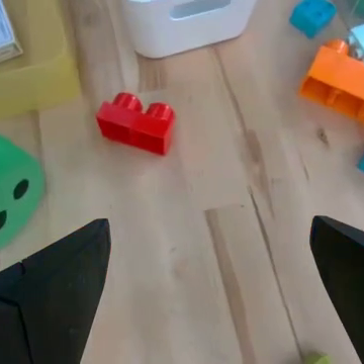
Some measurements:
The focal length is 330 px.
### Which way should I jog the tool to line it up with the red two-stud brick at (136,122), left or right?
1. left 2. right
1

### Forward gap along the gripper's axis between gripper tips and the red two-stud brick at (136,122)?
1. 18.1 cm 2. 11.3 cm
1

